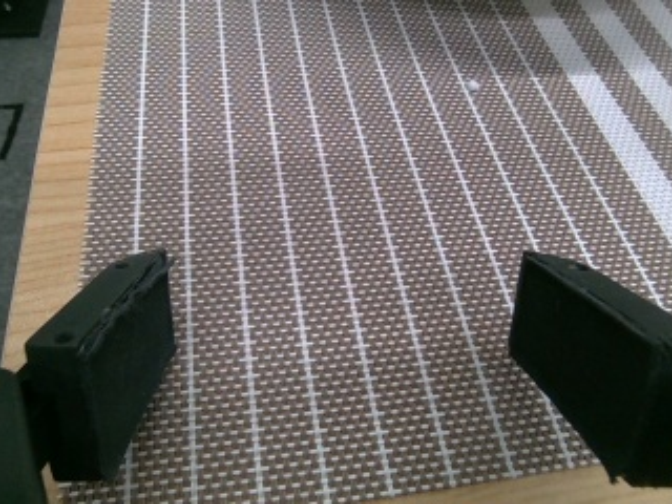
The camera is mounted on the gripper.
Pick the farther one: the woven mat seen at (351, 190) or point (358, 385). The woven mat seen at (351, 190)
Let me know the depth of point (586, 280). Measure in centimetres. Approx. 8.0 cm
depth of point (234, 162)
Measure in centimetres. Approx. 12.7 cm
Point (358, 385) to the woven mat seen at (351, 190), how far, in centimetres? Approx. 5.3 cm
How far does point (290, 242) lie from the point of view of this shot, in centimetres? Approx. 11.6 cm
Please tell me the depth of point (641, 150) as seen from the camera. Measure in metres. Approx. 0.145 m
